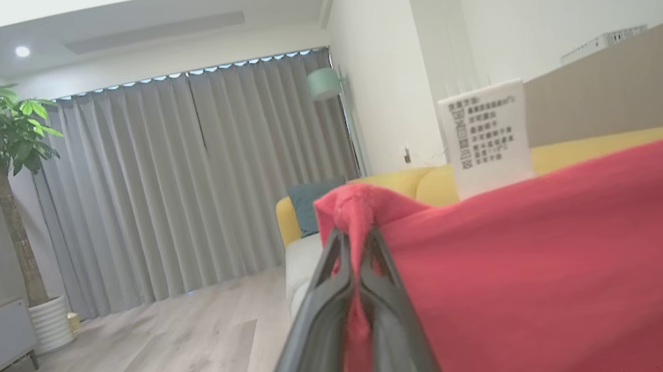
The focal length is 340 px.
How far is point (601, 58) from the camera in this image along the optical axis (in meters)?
0.809

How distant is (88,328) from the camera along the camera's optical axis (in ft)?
9.580

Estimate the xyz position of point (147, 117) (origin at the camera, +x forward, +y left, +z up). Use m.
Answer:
(3.362, 1.748, 0.648)

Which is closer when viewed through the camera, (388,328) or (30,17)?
(388,328)

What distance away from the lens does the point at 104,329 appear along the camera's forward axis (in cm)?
273.9

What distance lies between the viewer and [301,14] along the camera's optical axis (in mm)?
3475

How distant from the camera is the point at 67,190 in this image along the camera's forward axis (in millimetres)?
3240

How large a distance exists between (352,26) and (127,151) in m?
2.360

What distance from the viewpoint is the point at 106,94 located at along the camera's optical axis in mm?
3328

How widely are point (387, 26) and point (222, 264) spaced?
2602 mm

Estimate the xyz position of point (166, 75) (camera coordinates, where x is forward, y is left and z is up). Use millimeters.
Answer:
(3366, 1567, 1052)

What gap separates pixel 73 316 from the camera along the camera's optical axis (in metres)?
2.857

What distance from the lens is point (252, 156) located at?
3477mm

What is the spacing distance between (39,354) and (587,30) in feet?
12.081

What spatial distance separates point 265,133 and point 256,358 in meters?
2.373

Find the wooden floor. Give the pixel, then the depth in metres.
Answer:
(151, 370), 1.726 metres

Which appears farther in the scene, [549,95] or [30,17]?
[30,17]

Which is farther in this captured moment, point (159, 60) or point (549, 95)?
point (159, 60)

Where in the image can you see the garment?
(569, 286)
